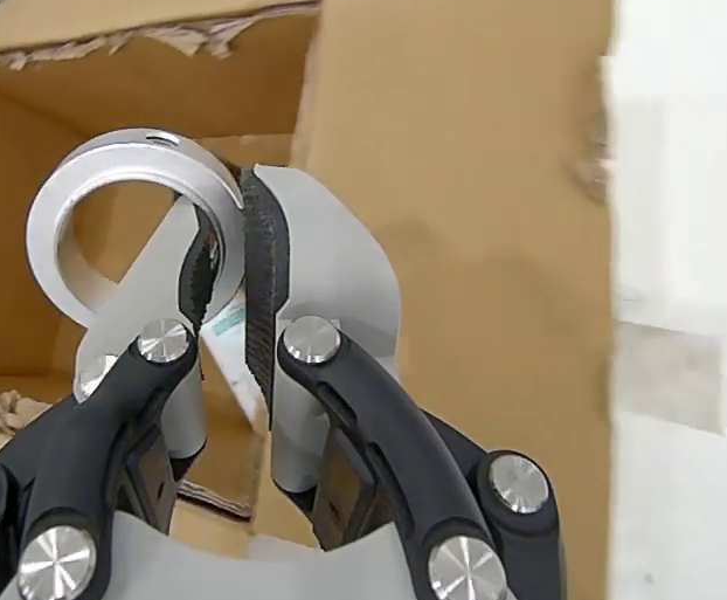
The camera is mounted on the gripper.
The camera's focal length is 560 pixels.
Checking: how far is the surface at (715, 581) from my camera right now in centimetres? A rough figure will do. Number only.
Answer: 32
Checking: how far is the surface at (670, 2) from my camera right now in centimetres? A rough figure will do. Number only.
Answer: 34
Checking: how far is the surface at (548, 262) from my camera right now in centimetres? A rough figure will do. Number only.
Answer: 21
